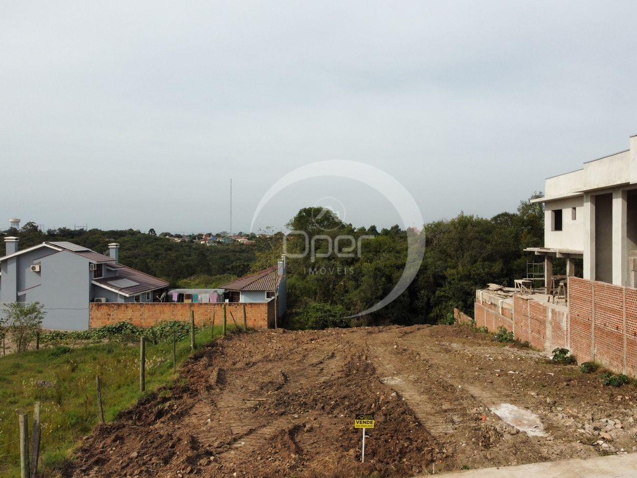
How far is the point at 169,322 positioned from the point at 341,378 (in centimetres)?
1505

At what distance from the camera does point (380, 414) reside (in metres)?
8.65

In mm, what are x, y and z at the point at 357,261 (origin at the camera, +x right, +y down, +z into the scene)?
(2882, 1659, 35444)

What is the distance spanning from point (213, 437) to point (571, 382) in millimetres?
7501

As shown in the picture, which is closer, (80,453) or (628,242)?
(80,453)

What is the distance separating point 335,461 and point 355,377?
203 inches

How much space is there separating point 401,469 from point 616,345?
22.1ft

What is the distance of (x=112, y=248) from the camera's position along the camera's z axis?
1365 inches

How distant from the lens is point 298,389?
1098 centimetres

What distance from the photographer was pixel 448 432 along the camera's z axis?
774cm

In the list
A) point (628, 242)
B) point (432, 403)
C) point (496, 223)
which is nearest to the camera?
point (432, 403)

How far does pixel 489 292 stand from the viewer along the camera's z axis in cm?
2223

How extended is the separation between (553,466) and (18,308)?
816 inches

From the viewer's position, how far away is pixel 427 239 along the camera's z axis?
42181 mm

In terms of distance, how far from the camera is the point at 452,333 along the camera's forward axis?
64.3ft

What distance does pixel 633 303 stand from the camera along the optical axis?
385 inches

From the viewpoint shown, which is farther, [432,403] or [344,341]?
[344,341]

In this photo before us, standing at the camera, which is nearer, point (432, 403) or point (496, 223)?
point (432, 403)

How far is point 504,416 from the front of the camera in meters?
8.36

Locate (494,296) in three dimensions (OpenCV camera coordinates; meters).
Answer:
(7.48, 2.43, 20.32)

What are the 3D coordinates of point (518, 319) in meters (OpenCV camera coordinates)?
(7.03, 2.83, 16.78)

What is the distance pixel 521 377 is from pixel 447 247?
27.2m

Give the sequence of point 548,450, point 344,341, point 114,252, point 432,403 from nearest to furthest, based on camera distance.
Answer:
point 548,450 → point 432,403 → point 344,341 → point 114,252
